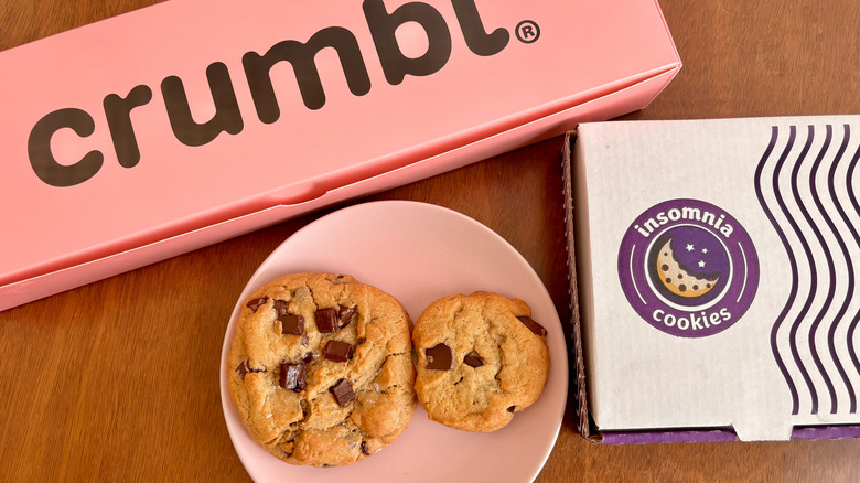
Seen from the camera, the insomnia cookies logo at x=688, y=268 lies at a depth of 407 millimeters.
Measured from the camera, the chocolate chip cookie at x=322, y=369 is 421 millimeters away.
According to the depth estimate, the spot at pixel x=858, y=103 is 483 millimeters from the camera.
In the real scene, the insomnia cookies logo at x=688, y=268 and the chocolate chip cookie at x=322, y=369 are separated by 208 millimeters, point to point.
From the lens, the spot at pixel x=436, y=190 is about 480 millimeters away.
